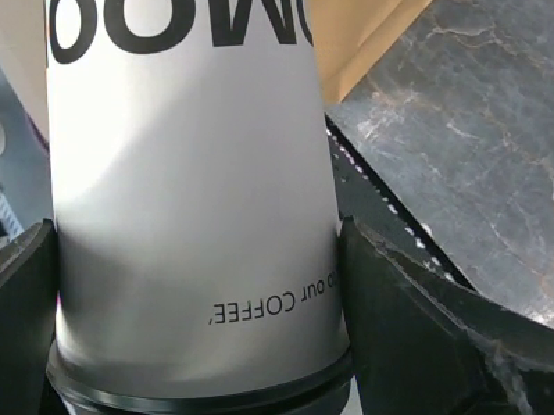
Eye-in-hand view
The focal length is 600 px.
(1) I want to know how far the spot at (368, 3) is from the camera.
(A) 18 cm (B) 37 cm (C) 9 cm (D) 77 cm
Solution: B
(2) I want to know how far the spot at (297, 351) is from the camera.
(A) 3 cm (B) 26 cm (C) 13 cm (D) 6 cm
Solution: C
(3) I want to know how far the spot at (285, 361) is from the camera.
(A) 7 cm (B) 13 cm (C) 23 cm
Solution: B
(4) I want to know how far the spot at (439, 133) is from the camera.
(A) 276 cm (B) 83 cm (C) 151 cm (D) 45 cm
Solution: D
